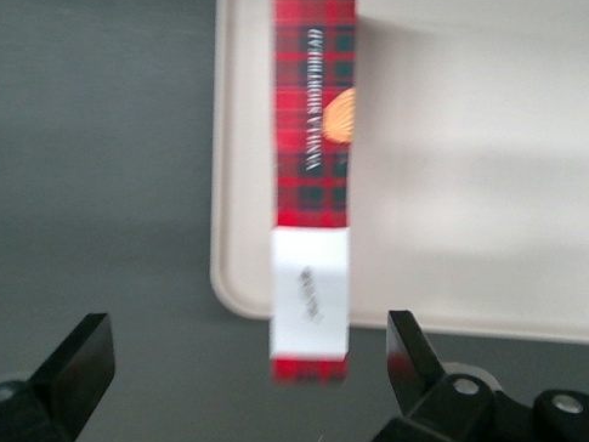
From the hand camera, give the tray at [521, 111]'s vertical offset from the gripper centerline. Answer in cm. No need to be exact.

Approximately 6 cm up.

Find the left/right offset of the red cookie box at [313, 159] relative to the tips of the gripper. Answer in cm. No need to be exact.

3 cm to the right or so.

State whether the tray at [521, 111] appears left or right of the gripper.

right

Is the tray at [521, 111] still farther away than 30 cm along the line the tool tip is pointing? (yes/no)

No

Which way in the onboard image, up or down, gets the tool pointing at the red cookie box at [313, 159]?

Up.

